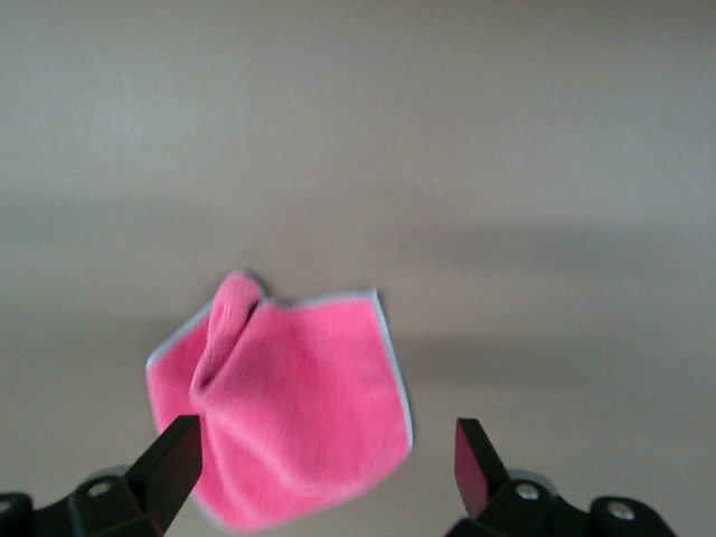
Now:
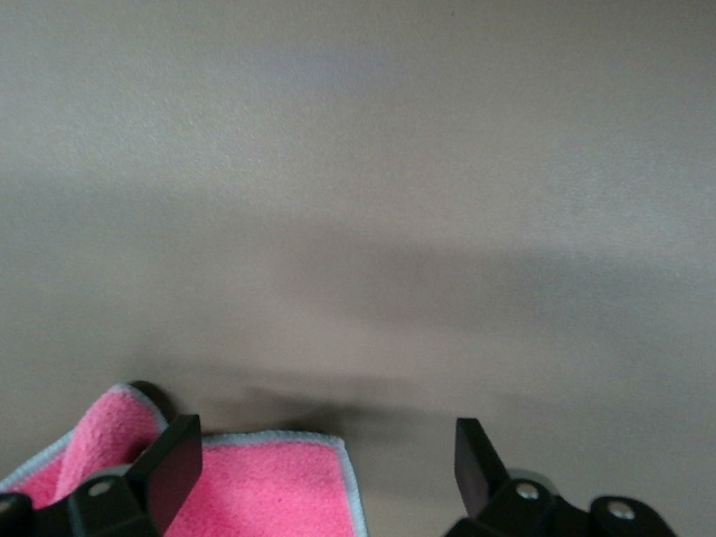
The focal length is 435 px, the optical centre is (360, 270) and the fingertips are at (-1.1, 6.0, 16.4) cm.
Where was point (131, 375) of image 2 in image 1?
[240, 265]
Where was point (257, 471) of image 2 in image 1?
[323, 322]
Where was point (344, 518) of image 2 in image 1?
[380, 347]
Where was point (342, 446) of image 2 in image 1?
[376, 297]
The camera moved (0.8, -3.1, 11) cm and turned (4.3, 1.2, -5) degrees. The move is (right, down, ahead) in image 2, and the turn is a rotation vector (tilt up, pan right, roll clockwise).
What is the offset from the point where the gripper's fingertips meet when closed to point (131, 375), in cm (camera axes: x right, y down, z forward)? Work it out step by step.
In image 1: (240, 265)
Lens distortion: small
Corrected for the turn = (240, 265) rotated by (-4.3, -1.2, 5) degrees = (229, 287)
Shift in x = 229 - 131 = 98 px
Pixels from centre = 229 - 360 = -131 px
Depth = (focal length * move right - pixels from centre * move ahead) / shift = (435 * 0.8 - (-131) * 11) / 98 = (348 - (-1441)) / 98 = 1789 / 98 = 18.3 cm
Right of the camera ≈ -9.8 cm
Down from the camera ≈ 4.5 cm
From the fingertips = (right, down, depth) - fingertips = (-9.8, 4.5, 18.3) - (-1.1, 6.0, 16.4) = (-8.7, -1.5, 1.9) cm
Would the fingertips close on that exact spot? no
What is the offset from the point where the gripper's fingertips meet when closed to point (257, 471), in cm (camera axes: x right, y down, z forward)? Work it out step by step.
In image 1: (323, 322)
Lens distortion: small
Corrected for the turn = (323, 322) rotated by (-4.3, -1.2, 5) degrees = (307, 352)
Shift in y = 352 - 471 = -119 px
Pixels from centre = 352 - 270 = 82 px
Depth = (focal length * move down - pixels from centre * move ahead) / shift = (435 * (-3.1) - 82 * 11) / (-119) = (-1348.5 - 902) / (-119) = -2250.5 / (-119) = 18.9 cm
Right of the camera = (x - centre x) * depth / focal length = (257 - 360) * 18.9 / 435 = -4.5 cm
Down from the camera = (y - centre y) * depth / focal length = (471 - 270) * 18.9 / 435 = 8.7 cm
From the fingertips = (right, down, depth) - fingertips = (-4.5, 8.7, 18.9) - (-1.1, 6.0, 16.4) = (-3.4, 2.7, 2.5) cm
Would the fingertips close on that exact spot? no
